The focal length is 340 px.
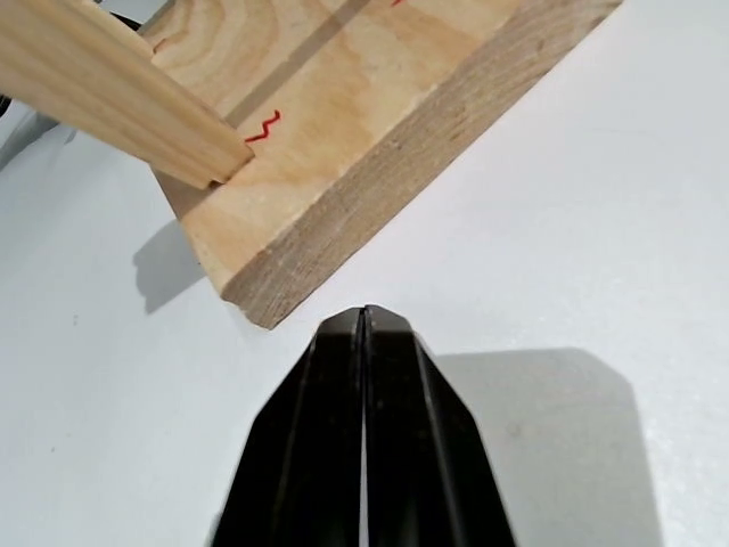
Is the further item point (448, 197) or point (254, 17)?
point (254, 17)

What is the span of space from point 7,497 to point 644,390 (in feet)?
0.703

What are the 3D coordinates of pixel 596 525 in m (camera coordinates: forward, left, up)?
(0.066, -0.045, -0.045)

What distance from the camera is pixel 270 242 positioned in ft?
0.311

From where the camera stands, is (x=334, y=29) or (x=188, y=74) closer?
(x=334, y=29)

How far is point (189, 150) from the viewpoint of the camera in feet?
0.328

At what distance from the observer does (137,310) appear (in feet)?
0.473

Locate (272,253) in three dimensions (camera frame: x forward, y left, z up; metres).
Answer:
(0.097, 0.026, 0.011)

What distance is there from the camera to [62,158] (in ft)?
0.866

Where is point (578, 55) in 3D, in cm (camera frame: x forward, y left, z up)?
(10.8, -6.7, 7.5)

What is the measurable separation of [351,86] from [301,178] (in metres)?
0.033

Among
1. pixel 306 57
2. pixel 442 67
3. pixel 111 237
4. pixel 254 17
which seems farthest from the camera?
pixel 111 237

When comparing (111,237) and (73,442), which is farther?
(111,237)

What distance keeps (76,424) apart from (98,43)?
0.128m

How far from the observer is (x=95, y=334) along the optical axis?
0.489ft

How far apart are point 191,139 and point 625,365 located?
4.87 inches

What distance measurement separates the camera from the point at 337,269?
0.113 metres

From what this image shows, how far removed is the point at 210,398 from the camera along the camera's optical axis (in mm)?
110

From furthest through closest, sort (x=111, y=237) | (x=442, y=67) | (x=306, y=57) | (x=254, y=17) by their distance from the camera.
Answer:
(x=111, y=237)
(x=254, y=17)
(x=306, y=57)
(x=442, y=67)

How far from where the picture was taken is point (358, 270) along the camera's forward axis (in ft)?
0.356

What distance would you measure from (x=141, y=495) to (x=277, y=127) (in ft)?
0.397

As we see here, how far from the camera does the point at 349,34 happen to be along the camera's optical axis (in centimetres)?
11.4

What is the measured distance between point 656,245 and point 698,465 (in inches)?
1.89
